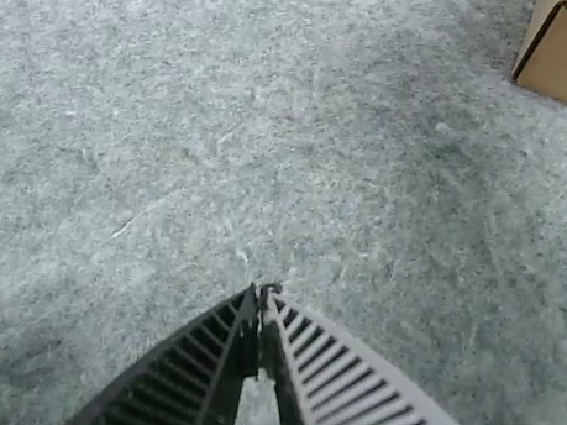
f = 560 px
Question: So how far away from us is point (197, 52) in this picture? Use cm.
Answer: Maybe 28.1 cm.

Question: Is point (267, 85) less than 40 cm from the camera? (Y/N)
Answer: Y

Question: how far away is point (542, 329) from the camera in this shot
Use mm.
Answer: It's roughly 220 mm from the lens.

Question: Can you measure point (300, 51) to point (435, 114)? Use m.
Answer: About 0.075 m, straight-line.

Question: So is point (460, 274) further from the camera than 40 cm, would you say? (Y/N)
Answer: N

